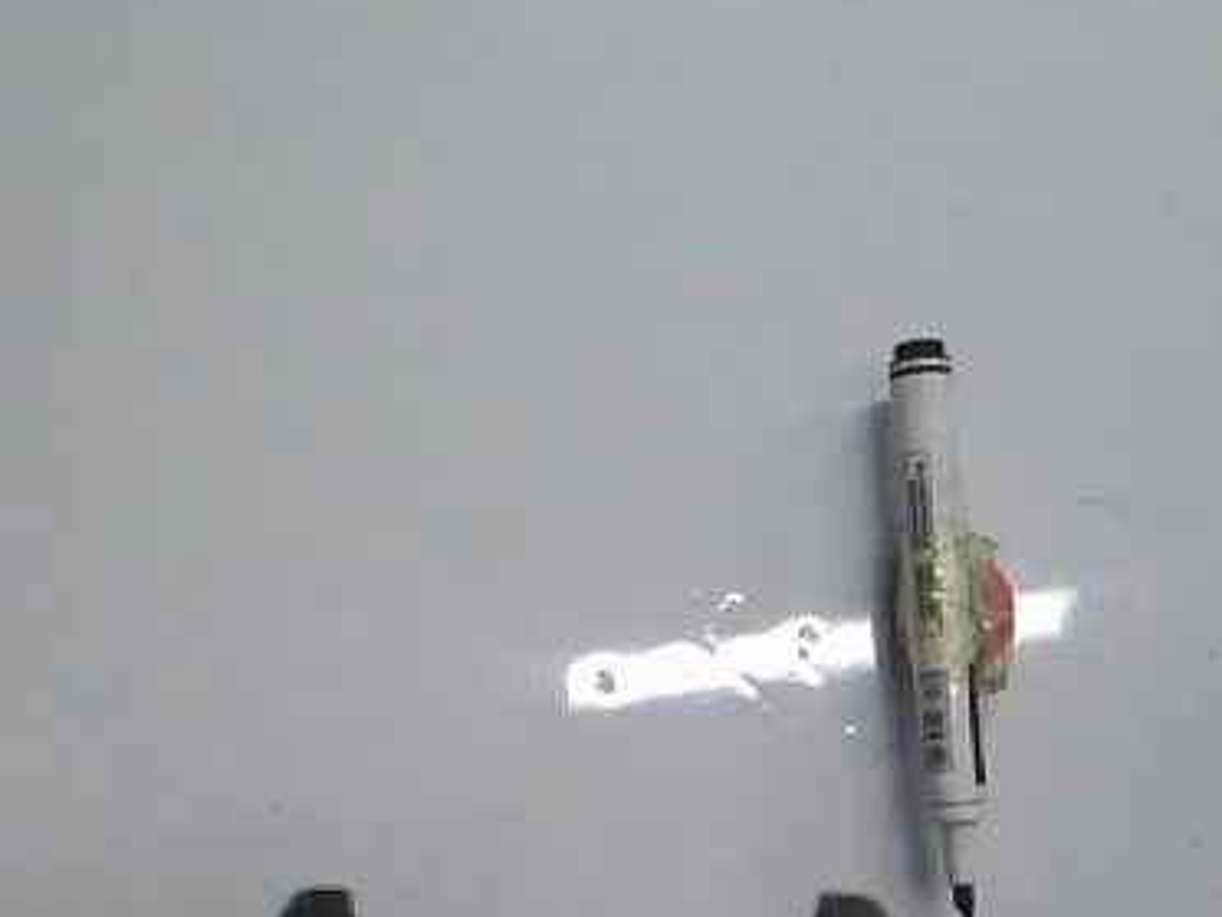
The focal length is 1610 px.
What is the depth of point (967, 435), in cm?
40.9
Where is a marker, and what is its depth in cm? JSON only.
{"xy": [941, 635], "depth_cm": 38.6}
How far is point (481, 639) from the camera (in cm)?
39.9
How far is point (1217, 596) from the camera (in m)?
0.411
